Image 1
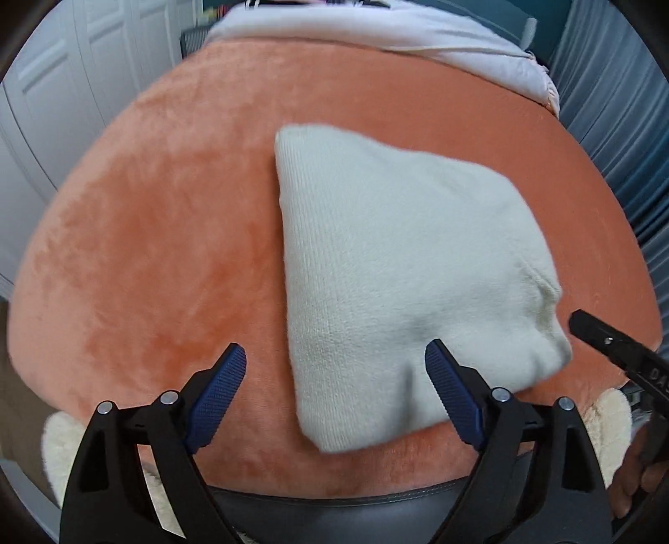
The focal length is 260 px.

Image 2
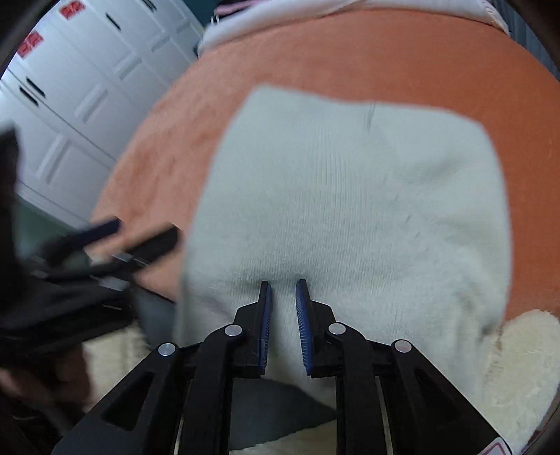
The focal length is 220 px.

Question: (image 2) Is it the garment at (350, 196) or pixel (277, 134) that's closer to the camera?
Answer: the garment at (350, 196)

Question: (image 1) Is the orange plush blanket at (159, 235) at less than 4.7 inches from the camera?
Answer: no

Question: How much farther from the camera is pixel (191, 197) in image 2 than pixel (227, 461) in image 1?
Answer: 4.2 inches

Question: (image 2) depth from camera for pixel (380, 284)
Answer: 4.4 inches

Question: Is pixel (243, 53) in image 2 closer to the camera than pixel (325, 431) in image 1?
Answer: no

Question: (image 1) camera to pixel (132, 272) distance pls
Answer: 7.4 inches

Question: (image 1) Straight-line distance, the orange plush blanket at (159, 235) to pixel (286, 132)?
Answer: 6.5 inches

